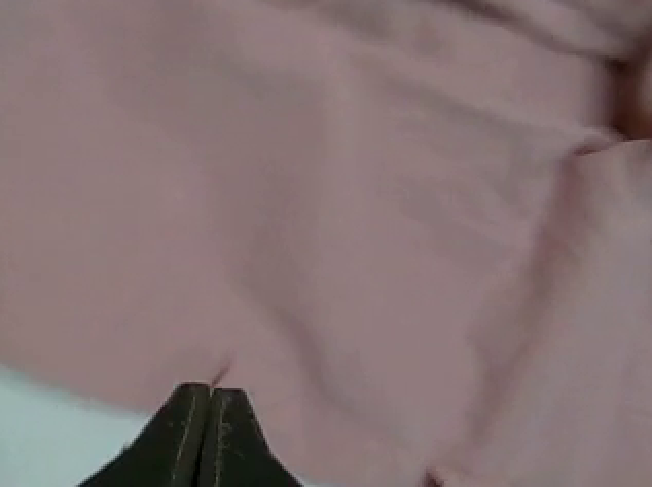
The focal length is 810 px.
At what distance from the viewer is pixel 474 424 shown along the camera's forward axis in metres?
0.53

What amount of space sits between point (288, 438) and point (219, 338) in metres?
0.08

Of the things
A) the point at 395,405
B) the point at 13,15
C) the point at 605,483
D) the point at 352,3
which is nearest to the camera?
the point at 13,15

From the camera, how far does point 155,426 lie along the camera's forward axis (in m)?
0.12

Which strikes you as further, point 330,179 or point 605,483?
point 605,483

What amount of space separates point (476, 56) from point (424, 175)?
0.248 ft

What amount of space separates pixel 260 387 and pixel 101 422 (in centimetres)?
9.1

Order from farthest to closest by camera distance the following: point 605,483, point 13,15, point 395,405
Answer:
point 605,483, point 395,405, point 13,15

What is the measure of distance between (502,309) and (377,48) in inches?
7.43

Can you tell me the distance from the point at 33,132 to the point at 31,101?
0.01 m

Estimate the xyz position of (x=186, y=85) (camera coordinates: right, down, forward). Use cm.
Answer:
(-6.9, -7.7, 39.7)

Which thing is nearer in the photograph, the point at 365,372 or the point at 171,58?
the point at 171,58

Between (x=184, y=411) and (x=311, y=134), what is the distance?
1.066 ft

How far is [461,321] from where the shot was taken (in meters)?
0.52

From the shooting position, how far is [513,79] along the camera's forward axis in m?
0.51

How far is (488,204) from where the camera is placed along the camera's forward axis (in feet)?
1.68

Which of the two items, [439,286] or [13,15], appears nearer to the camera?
[13,15]

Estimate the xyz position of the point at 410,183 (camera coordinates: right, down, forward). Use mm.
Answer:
(48, -34, 478)

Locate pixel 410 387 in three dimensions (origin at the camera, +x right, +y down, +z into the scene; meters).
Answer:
(0.051, 0.089, 0.500)

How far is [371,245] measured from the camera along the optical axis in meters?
0.47

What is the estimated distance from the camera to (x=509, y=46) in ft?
1.66

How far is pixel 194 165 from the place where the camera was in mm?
404

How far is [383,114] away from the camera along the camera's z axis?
0.46 meters
